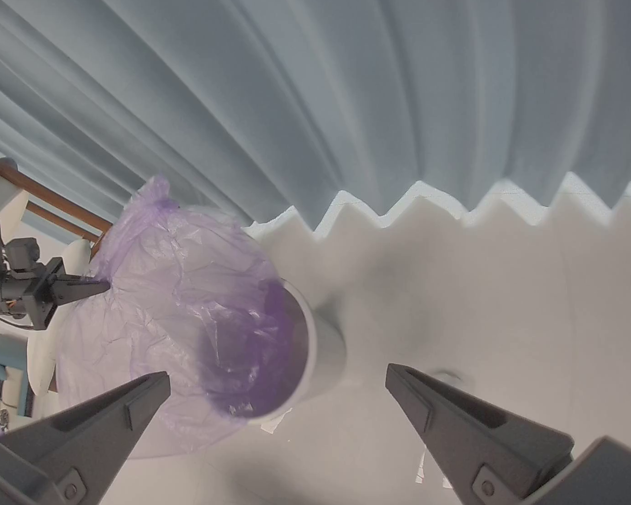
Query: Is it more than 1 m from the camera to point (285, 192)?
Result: nope
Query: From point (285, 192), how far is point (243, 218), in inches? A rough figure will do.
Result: I get 11 in.
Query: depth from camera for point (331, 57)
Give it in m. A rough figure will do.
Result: 0.27 m.
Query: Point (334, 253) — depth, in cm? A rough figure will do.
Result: Around 60 cm.
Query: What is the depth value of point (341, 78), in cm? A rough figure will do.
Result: Somewhere near 29 cm.
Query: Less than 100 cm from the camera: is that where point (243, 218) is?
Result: yep
